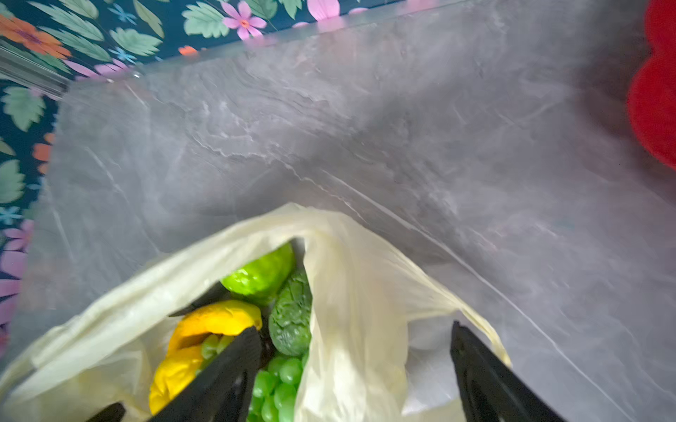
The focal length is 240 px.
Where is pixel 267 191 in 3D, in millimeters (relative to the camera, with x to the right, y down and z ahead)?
(-108, -15, 297)

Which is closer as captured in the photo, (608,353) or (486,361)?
(486,361)

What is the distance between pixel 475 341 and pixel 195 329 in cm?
26.6

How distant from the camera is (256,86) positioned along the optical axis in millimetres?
330

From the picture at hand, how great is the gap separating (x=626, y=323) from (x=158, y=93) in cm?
62.4

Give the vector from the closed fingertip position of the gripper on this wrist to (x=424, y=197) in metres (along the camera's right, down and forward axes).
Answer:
(0.074, -0.057, 0.150)

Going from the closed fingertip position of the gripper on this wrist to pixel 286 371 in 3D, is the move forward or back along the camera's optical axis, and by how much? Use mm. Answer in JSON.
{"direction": "forward", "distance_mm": 115}

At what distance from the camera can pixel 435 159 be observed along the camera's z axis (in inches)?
9.72

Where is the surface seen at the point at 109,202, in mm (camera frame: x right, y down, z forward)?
(-388, -3, 376)

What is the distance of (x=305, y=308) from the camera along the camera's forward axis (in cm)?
21.0

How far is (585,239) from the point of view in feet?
0.662

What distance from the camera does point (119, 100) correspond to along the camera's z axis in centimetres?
41.0

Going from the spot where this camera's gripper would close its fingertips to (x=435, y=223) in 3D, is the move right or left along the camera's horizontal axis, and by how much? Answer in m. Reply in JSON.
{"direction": "right", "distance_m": 0.083}

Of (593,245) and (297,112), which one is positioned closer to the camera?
(593,245)

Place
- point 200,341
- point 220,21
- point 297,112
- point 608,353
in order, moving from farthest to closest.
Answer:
point 220,21 → point 297,112 → point 200,341 → point 608,353

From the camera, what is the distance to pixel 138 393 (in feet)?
0.826

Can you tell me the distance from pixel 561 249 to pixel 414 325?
0.142 metres

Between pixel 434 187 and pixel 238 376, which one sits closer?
pixel 238 376

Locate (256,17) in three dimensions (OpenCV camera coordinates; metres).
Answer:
(-0.139, -0.251, 0.339)

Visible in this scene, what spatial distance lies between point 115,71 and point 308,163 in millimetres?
471

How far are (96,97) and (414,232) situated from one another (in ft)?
1.964

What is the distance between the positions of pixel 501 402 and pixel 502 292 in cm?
17.7

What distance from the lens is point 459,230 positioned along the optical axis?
0.230 m

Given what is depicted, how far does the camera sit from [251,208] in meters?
0.300

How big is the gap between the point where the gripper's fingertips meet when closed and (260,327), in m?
0.158

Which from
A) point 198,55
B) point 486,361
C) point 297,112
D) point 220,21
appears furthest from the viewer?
point 198,55

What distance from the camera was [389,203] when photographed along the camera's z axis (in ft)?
0.829
